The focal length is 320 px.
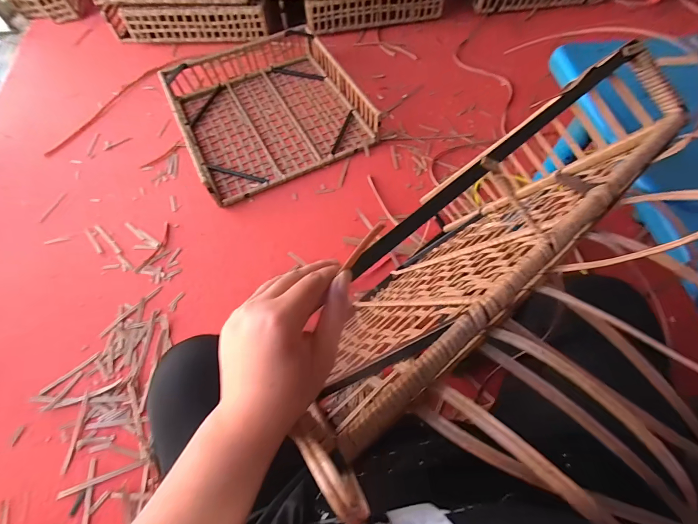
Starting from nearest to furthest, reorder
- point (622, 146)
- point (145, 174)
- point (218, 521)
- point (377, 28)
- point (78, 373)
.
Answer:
point (218, 521), point (622, 146), point (78, 373), point (145, 174), point (377, 28)

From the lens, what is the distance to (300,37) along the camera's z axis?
4.566ft

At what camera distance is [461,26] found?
155.3 cm

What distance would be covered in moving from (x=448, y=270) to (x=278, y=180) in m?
0.73

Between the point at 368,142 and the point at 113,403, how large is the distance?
1108 millimetres

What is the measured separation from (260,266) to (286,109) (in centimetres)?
69.0

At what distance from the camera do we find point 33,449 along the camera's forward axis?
2.597ft

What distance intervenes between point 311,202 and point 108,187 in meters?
0.74

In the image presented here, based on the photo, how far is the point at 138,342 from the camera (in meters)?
0.90

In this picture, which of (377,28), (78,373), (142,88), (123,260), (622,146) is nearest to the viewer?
(622,146)

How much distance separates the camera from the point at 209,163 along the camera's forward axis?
3.807ft

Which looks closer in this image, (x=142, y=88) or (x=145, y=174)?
(x=145, y=174)

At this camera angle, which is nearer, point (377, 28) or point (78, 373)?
point (78, 373)

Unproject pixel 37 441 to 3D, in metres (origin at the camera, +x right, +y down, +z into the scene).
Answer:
(-0.776, 0.446, 0.803)

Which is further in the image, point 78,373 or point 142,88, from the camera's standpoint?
point 142,88

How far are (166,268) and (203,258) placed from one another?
0.12 metres

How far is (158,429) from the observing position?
15.68 inches

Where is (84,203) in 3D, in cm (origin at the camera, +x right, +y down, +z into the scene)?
(-90.3, -19.9, 110.2)

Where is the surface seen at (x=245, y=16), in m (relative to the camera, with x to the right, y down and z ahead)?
(-0.447, -1.063, 1.397)

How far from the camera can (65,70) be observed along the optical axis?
1361mm

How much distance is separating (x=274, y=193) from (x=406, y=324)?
0.78 metres

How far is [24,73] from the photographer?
53.18 inches

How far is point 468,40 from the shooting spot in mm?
1483
